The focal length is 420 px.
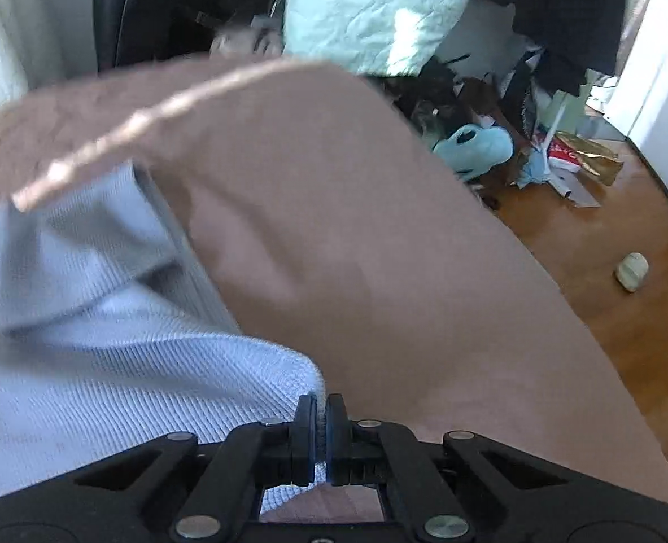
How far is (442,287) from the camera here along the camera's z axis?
0.281 metres

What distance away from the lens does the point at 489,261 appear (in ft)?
1.008

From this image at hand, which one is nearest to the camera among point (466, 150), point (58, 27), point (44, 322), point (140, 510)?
point (140, 510)

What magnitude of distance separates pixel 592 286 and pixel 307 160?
4.510 ft

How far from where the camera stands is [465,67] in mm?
1433

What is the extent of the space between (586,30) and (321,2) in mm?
925

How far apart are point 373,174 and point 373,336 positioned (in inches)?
6.39

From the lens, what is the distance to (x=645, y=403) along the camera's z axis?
1.049m

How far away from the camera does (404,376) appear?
23.3 centimetres

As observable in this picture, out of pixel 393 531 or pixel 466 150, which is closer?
pixel 393 531

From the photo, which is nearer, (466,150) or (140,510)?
(140,510)

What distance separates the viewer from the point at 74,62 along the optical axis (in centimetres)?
68.7

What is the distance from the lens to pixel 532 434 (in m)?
0.216

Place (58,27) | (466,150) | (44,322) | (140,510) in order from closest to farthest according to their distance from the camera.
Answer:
(140,510), (44,322), (58,27), (466,150)

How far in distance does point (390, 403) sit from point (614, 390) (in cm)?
16.7

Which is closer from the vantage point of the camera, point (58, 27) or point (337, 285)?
point (337, 285)

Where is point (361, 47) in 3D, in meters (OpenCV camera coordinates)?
(0.063, -0.500, 0.864)

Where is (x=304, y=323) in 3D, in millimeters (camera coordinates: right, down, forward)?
(-17, 30, 247)

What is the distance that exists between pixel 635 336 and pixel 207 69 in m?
1.493

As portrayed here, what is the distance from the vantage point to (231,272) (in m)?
0.264

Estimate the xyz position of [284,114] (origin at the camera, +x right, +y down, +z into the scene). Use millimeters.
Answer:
(-48, -159, 411)

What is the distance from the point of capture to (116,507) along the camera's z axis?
5.7 cm
